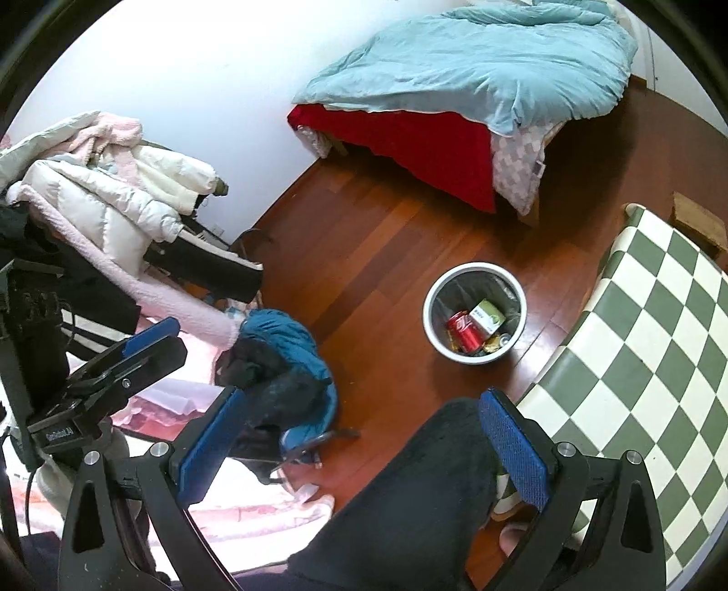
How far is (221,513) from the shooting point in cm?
50.8

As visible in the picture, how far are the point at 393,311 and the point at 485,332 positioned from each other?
1.349ft

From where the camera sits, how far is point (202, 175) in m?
0.933

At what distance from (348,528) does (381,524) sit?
0.046m

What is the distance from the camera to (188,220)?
1.040m

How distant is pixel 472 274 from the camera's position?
676 millimetres

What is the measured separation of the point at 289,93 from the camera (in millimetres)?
1369

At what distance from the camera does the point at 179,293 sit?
0.707m

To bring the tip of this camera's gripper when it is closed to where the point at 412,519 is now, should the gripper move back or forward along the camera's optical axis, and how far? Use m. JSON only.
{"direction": "forward", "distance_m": 0.158}

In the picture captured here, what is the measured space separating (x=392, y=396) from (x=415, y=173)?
3.010ft

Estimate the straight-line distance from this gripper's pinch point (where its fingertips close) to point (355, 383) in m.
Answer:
0.905

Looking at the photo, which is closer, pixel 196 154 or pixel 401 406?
pixel 401 406

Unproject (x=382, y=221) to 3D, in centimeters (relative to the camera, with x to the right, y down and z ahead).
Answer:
(9.4, -41.1, 128.2)

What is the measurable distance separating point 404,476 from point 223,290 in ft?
3.028

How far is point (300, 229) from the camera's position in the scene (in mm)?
1572

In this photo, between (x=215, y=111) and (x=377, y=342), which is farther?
(x=215, y=111)

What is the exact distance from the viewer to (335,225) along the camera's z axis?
1437 millimetres

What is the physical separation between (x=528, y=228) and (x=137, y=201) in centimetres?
125.3

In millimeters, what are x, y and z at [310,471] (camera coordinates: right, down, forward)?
(-196, 616, 926)

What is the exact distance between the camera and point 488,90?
479 mm

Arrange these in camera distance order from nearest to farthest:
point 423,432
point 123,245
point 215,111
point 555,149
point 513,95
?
1. point 423,432
2. point 513,95
3. point 123,245
4. point 555,149
5. point 215,111

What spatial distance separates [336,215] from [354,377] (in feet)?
2.913

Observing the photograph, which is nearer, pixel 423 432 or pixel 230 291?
pixel 423 432

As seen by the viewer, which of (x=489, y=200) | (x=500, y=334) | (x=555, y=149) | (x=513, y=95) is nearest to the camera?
(x=513, y=95)

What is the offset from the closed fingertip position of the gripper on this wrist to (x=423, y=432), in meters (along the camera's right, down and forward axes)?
(0.089, 0.146, 0.251)

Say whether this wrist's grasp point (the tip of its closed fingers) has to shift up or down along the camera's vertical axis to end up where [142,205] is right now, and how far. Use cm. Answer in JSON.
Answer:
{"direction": "up", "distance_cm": 29.1}

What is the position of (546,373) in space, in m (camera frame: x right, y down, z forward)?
(0.278, 0.098, 0.354)
